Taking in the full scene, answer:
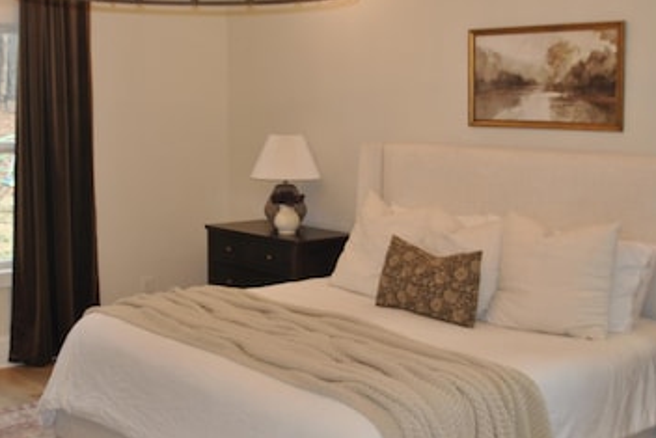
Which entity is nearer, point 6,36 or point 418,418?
point 418,418

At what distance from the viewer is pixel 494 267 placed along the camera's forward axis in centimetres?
411

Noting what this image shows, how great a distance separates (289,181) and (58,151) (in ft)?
4.47

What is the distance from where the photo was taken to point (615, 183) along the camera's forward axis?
4199 mm

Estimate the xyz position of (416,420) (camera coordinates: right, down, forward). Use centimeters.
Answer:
(26, 59, 292)

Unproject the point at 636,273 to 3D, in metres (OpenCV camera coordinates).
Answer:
(1.21, 0.21, 3.95)

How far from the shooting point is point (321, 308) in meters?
4.23

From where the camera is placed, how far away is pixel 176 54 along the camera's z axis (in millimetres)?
6108

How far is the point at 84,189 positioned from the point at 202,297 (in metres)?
1.70

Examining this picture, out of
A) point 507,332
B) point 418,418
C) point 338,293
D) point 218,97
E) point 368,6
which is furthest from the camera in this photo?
point 218,97

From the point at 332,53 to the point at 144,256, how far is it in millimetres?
1745

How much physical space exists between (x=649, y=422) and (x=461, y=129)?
6.02ft

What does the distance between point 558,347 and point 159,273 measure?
321 cm

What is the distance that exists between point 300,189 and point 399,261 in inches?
69.9

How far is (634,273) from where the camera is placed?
395 centimetres

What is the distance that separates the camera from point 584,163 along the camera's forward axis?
431cm

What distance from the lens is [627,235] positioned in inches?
164

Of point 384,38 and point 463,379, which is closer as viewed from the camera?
point 463,379

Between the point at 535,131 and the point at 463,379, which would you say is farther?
the point at 535,131

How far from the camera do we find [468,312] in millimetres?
3959

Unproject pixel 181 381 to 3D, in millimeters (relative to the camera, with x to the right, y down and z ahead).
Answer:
(-514, 570, 3423)

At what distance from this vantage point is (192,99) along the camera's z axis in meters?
6.23

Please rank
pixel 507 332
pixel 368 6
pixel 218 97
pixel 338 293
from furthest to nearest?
pixel 218 97, pixel 368 6, pixel 338 293, pixel 507 332
